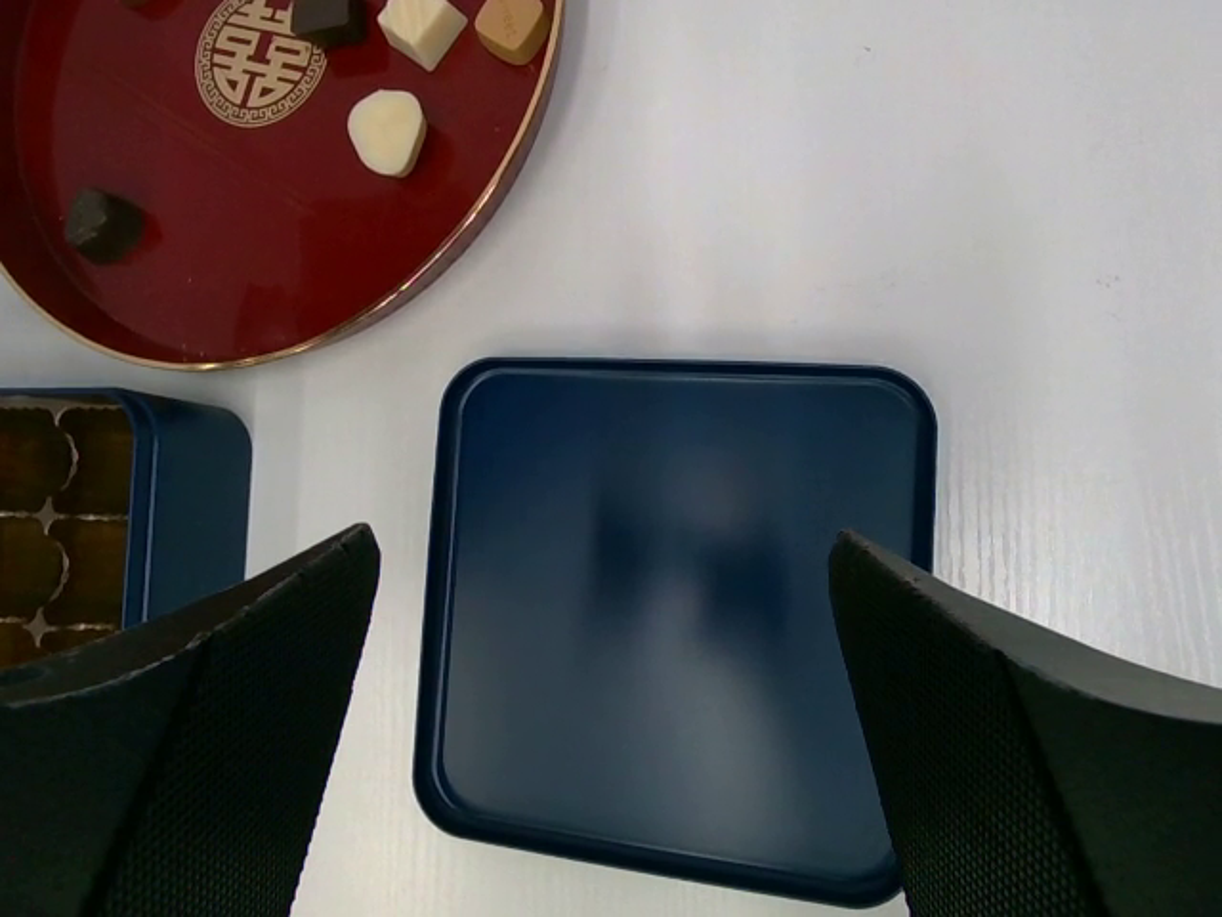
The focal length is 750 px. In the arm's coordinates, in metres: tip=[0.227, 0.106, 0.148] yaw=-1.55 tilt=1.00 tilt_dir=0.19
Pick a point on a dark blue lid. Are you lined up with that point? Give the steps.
Dark blue lid: pixel (638, 698)
Spot straight below the gripper: (696, 544)
Error right in the image ~ -0.022 m
Error up in the image ~ -0.058 m
Image right, in the arm's axes = (cos(yaw), sin(yaw)) = (cos(-1.55), sin(-1.55)) = (0.021, -1.000)
Image up, in the arm's axes = (-sin(yaw), cos(yaw)) = (1.000, 0.021)
Move = error right * image right + error up * image up = -0.022 * (0.021, -1.000) + (-0.058) * (1.000, 0.021) = (-0.058, 0.021) m
Target = tip + move = (0.227, 0.106) + (-0.058, 0.021) = (0.169, 0.127) m
Distance to move = sqrt((-0.058)**2 + 0.021**2) = 0.062 m
Lined up (within 0.02 m)? 0.062 >= 0.02, so no
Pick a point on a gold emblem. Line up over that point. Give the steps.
Gold emblem: pixel (256, 71)
Spot straight below the gripper: (696, 544)
Error right in the image ~ -0.198 m
Error up in the image ~ 0.210 m
Image right, in the arm's axes = (cos(yaw), sin(yaw)) = (cos(-1.55), sin(-1.55)) = (0.021, -1.000)
Image up, in the arm's axes = (-sin(yaw), cos(yaw)) = (1.000, 0.021)
Move = error right * image right + error up * image up = -0.198 * (0.021, -1.000) + 0.210 * (1.000, 0.021) = (0.206, 0.202) m
Target = tip + move = (0.227, 0.106) + (0.206, 0.202) = (0.433, 0.308) m
Distance to move = sqrt(0.206**2 + 0.202**2) = 0.289 m
Lined up before the move (within 0.02 m)? 0.289 >= 0.02, so no
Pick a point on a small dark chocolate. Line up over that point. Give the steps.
Small dark chocolate: pixel (104, 228)
Spot straight below the gripper: (696, 544)
Error right in the image ~ -0.263 m
Error up in the image ~ 0.138 m
Image right, in the arm's axes = (cos(yaw), sin(yaw)) = (cos(-1.55), sin(-1.55)) = (0.021, -1.000)
Image up, in the arm's axes = (-sin(yaw), cos(yaw)) = (1.000, 0.021)
Move = error right * image right + error up * image up = -0.263 * (0.021, -1.000) + 0.138 * (1.000, 0.021) = (0.132, 0.266) m
Target = tip + move = (0.227, 0.106) + (0.132, 0.266) = (0.359, 0.372) m
Distance to move = sqrt(0.132**2 + 0.266**2) = 0.297 m
Lined up before the move (within 0.02 m)? 0.297 >= 0.02, so no
